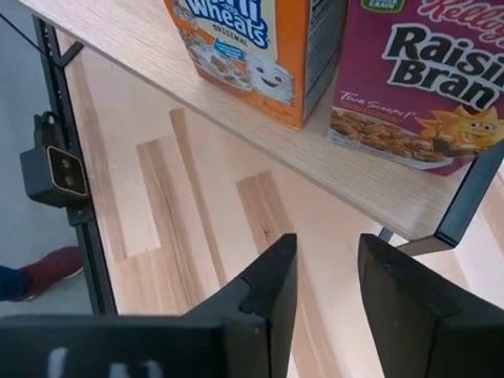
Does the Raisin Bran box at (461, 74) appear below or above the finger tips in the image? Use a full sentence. In the image, the Raisin Bran box at (461, 74) is above the finger tips.
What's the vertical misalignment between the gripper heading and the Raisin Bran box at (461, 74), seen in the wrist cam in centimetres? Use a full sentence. The gripper's vertical error to the Raisin Bran box at (461, 74), expressed in its own frame, is 5.2 centimetres up.
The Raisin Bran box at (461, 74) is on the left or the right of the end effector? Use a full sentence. For alignment with the Raisin Bran box at (461, 74), the direction of travel is right.
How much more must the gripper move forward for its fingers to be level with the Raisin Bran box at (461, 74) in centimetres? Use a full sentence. Measured along the approach axis, the fingertips are short of the Raisin Bran box at (461, 74) by 1.9 centimetres.
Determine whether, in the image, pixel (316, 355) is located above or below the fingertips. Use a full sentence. In the image, pixel (316, 355) is below the fingertips.
